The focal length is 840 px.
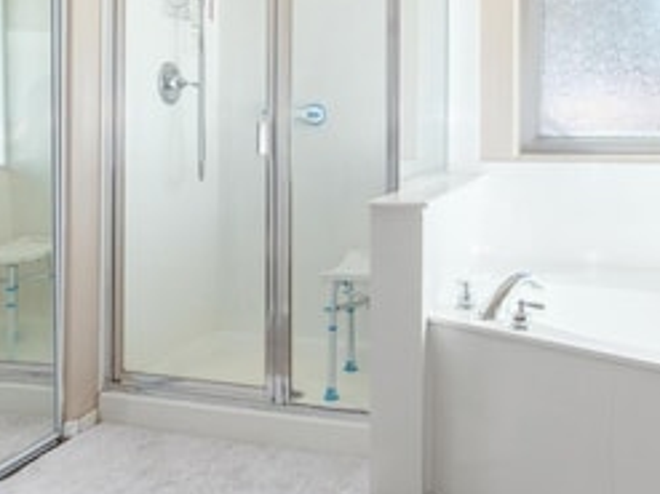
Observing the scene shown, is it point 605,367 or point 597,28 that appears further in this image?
point 597,28

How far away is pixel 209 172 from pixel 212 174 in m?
0.01

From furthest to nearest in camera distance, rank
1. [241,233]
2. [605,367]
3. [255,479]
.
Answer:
[241,233], [255,479], [605,367]

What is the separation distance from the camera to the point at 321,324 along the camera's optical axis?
9.45 ft

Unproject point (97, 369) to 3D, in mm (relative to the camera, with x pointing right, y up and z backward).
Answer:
(-803, -411, -2961)

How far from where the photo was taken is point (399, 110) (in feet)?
8.74

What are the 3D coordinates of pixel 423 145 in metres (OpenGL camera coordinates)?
(0.34, 0.37, -3.01)

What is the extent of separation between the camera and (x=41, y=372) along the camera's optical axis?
2.73 m

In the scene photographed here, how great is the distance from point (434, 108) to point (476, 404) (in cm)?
125

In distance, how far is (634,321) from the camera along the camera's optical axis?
2.86m

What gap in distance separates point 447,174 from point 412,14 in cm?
67

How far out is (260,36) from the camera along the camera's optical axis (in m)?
2.87

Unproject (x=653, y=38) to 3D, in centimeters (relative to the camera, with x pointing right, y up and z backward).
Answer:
(122, 79, -310)

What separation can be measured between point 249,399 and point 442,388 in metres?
0.76

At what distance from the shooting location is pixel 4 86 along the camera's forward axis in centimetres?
249

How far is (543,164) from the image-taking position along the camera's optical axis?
10.4 feet

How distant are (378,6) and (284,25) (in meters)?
0.34

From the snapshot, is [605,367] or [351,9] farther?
[351,9]

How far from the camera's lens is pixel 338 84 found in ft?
9.24

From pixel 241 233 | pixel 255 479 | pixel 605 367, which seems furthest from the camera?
pixel 241 233

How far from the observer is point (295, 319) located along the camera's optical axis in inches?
113

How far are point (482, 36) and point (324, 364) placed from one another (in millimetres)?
1393
